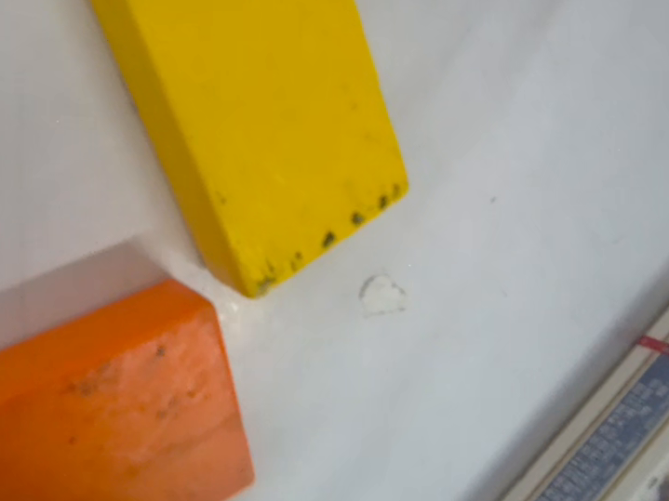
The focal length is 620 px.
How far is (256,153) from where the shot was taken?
0.08 m

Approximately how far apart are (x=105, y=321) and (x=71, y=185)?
0.02m

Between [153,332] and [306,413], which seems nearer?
[153,332]

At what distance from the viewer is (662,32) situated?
147mm

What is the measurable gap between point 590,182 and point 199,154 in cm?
9.4

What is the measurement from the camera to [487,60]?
12.1 centimetres

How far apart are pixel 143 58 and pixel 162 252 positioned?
0.03m

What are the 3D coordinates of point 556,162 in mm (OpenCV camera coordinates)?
(39, -16, 137)

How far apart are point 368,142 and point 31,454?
2.34 inches

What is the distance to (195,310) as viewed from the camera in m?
0.08

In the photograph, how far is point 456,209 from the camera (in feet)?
0.41

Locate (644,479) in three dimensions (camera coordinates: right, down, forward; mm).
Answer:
(55, 40, 144)

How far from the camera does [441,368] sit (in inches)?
5.18

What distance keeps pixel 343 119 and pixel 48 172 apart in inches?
1.60

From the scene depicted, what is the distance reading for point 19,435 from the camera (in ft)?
0.23

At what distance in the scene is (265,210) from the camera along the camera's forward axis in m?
0.08

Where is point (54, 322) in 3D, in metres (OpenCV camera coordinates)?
(-0.039, 0.010, 0.082)

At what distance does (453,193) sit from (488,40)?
0.03 m

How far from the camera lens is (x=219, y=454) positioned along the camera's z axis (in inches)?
3.53
